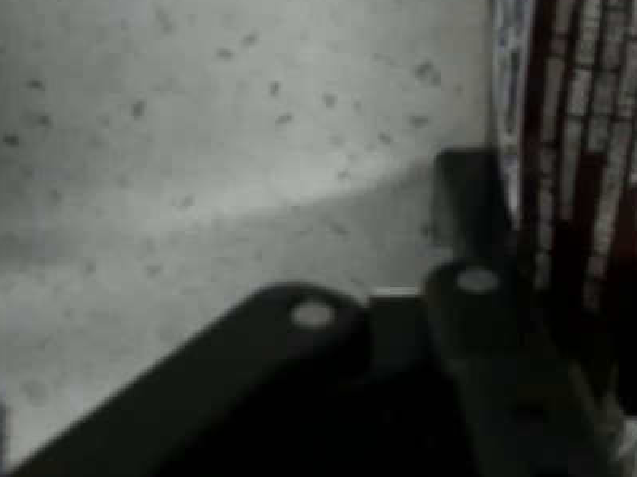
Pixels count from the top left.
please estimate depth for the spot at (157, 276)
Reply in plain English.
Maybe 18.1 centimetres.
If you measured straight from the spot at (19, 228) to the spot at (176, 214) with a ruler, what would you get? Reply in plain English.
approx 2.4 centimetres
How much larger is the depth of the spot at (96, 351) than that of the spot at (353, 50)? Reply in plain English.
Just about 2.7 centimetres.
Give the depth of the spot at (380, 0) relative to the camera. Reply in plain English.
Around 15.7 centimetres.
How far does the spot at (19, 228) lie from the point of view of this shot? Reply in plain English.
The camera is 17.6 centimetres from the spot at (19, 228).
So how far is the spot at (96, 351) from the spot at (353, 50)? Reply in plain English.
Around 6.5 centimetres, point to point.
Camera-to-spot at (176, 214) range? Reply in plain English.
That's 17.5 centimetres.
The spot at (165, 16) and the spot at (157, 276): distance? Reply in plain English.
~4.3 centimetres
